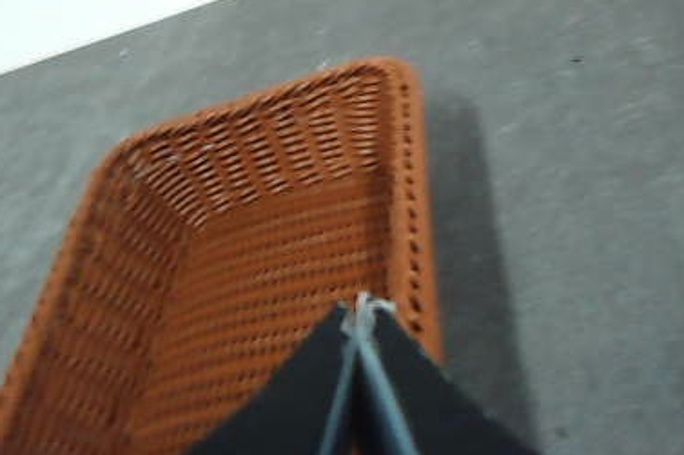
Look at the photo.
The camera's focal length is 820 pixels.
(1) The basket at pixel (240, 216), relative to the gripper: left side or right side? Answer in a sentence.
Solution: With respect to the fingers, the basket is located on the left.
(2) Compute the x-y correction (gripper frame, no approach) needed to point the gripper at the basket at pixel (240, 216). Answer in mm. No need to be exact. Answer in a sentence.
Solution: Aligning the claw with the basket at pixel (240, 216) in the gripper's own frame takes 72 millimetres to the left and 126 millimetres down.
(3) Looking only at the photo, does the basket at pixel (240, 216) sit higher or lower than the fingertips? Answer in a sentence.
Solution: The basket at pixel (240, 216) is higher in the photo.
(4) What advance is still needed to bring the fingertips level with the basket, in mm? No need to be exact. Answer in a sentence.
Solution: Measured along the approach axis, the fingertips are short of the basket by 312 millimetres.
